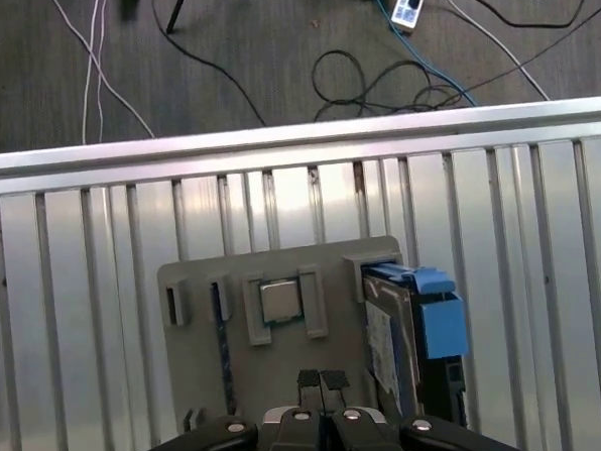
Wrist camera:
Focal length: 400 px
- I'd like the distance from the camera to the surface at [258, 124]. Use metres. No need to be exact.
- 1.20 m
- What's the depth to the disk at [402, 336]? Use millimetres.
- 211 mm
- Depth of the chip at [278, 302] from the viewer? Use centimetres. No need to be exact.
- 33 cm
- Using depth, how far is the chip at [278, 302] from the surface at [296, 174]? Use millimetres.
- 112 mm
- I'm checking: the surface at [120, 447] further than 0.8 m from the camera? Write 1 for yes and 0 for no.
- 0
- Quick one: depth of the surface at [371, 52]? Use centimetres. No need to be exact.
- 122 cm
